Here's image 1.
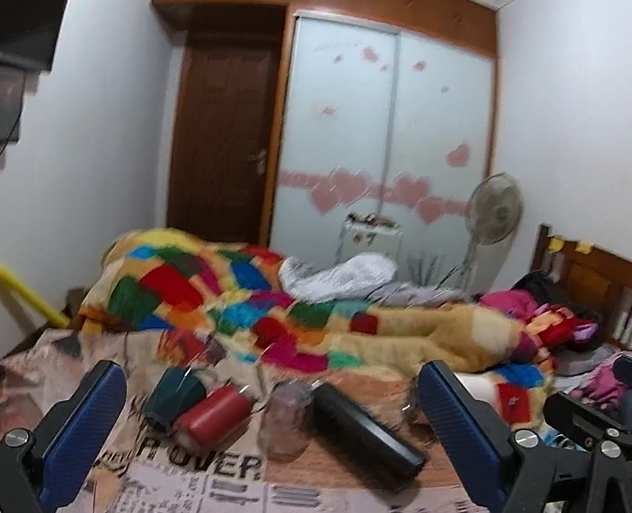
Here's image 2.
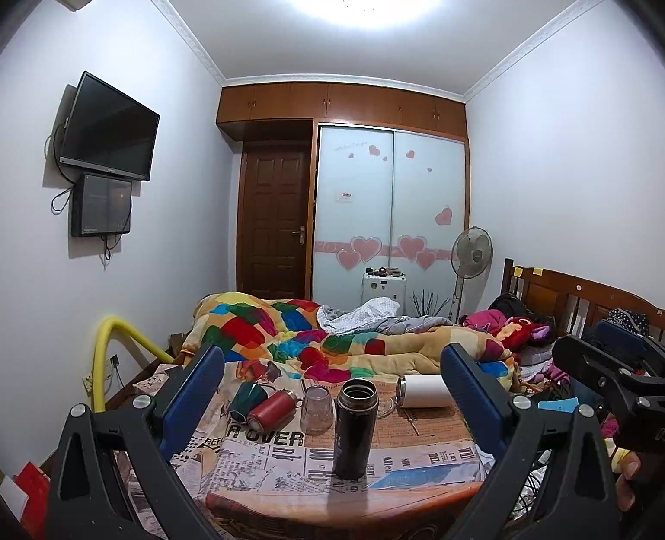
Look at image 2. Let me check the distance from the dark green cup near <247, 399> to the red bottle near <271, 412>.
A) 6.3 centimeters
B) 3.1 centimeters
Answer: A)
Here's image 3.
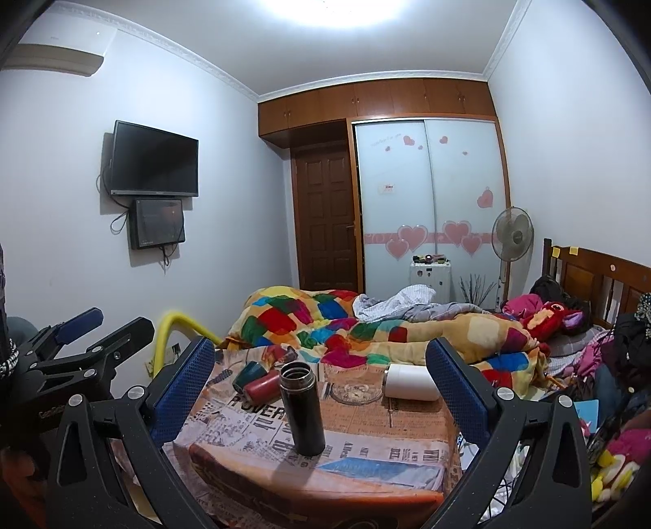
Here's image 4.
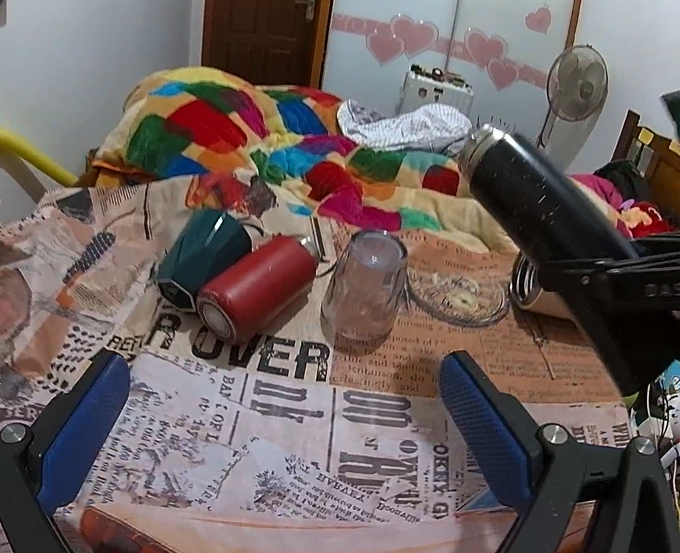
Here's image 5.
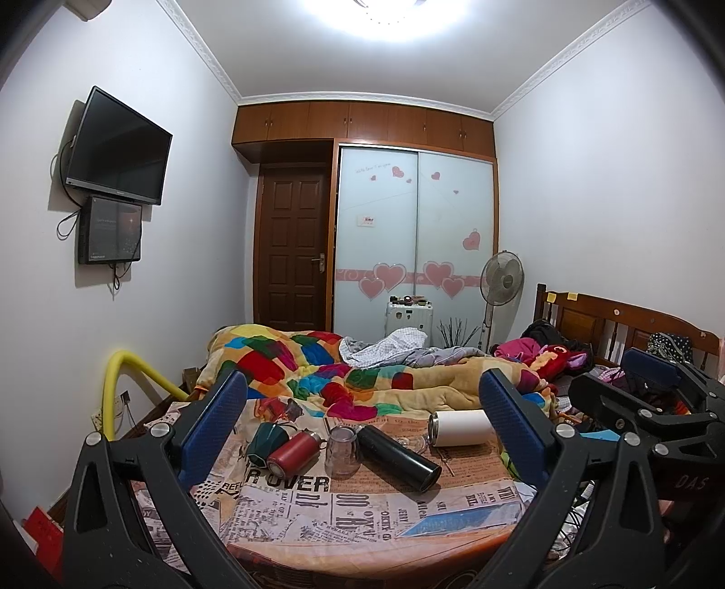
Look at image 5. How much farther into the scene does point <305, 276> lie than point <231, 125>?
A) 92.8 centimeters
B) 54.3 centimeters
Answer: A)
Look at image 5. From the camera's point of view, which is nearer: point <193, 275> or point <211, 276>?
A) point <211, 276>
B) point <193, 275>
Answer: B)
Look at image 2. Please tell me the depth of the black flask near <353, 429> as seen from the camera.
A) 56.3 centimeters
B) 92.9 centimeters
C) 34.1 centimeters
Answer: C)
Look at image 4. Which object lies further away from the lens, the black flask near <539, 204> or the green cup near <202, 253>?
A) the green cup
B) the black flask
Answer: A)
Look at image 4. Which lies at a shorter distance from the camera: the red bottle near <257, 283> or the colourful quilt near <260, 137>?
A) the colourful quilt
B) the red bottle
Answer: B)
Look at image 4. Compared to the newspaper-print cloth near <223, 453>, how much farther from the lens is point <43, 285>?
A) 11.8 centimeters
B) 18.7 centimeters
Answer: A)
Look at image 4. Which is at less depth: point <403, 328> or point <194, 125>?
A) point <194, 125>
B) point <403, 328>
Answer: B)
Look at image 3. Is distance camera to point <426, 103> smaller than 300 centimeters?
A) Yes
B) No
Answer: A)
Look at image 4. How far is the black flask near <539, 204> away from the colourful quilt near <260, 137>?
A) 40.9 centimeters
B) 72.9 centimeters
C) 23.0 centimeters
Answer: B)
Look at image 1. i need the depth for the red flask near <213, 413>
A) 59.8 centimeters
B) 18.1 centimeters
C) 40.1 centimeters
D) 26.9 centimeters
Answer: C)
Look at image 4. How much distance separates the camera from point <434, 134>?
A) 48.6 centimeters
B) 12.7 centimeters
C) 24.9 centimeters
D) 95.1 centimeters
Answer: D)
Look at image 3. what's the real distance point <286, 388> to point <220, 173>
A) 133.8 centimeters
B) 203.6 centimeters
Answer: B)
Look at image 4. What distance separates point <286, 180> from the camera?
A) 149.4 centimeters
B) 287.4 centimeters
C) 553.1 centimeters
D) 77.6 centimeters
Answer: D)
